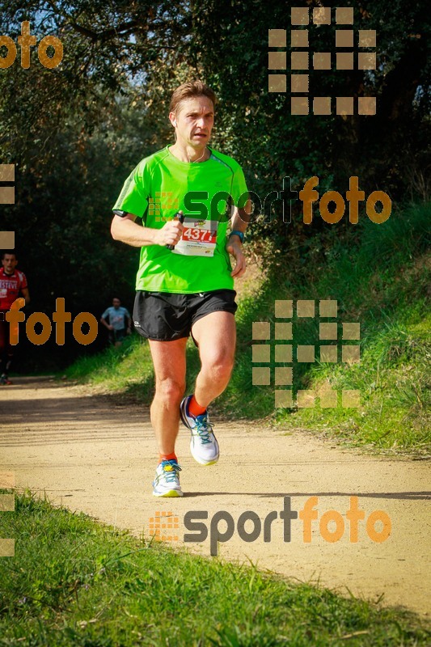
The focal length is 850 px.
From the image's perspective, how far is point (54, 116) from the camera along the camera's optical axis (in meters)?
13.6

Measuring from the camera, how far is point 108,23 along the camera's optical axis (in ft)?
41.1

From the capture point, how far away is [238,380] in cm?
1003

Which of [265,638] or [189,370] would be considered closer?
[265,638]

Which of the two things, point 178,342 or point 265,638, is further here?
point 178,342

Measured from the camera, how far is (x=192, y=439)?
4.92m

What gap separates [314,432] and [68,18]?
745 centimetres

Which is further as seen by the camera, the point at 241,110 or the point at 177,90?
the point at 241,110

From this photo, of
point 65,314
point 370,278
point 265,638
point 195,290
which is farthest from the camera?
point 65,314

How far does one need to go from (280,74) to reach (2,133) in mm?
4559

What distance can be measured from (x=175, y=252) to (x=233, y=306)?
0.44 m

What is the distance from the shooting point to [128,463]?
6.27 m

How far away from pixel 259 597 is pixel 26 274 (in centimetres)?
2381

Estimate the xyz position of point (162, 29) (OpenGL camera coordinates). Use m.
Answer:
(-0.78, 4.38, -12.71)

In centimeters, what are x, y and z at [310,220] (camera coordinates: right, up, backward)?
(127, 138, -1142)

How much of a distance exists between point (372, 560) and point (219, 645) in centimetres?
124

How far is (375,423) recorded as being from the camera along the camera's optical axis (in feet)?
23.4

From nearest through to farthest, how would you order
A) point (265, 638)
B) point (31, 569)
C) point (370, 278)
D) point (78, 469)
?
1. point (265, 638)
2. point (31, 569)
3. point (78, 469)
4. point (370, 278)

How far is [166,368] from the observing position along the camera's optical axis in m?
4.87

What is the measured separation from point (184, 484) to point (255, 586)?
7.80 ft

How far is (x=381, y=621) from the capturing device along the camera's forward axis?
8.57 feet

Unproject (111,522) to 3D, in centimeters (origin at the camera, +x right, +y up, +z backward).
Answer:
(-51, -98, -422)

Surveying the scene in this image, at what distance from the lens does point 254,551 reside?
11.9ft
